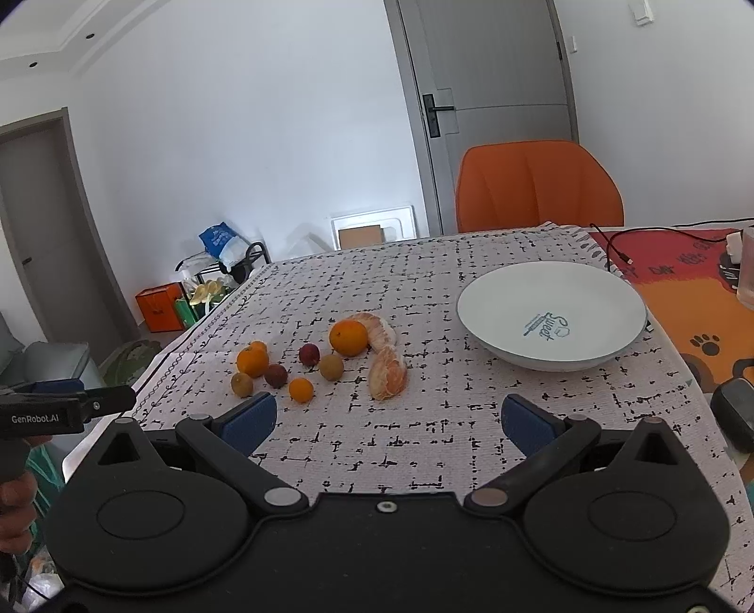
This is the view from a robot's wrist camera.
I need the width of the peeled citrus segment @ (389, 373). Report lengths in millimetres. 39 millimetres.
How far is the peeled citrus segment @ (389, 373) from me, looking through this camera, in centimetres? 32.6 centimetres.
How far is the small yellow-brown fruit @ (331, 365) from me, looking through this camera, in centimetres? 35.5 centimetres.
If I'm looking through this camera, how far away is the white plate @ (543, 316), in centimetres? 37.5 centimetres.
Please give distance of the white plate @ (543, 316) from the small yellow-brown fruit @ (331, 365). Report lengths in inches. 9.5 inches.
